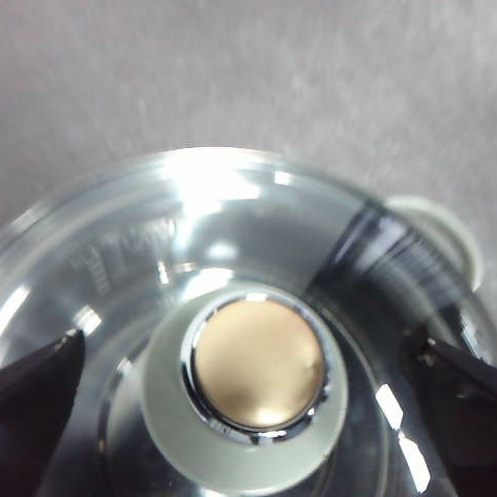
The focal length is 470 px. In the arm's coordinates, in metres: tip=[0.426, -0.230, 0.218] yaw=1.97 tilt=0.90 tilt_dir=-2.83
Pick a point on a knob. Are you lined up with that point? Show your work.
Knob: at (253, 440)
Spot straight below the gripper: (241, 353)
Gap right in the picture ≈ 0.005 m
Gap up in the picture ≈ -0.023 m
Picture right, in the arm's axes = (cos(yaw), sin(yaw)) = (cos(1.97), sin(1.97)) = (-0.389, 0.921)
Picture up, in the arm's axes = (-sin(yaw), cos(yaw)) = (-0.921, -0.389)
Move = gap right × picture right + gap up × picture up = 0.005 × (-0.389, 0.921) + (-0.023) × (-0.921, -0.389) = (0.019, 0.014) m
New position = tip + move = (0.426, -0.230) + (0.019, 0.014) = (0.445, -0.216) m
Distance to move = √(0.019² + 0.014²) = 0.024 m
Lined up (within 0.02 m)? 0.024 ≥ 0.02, so no
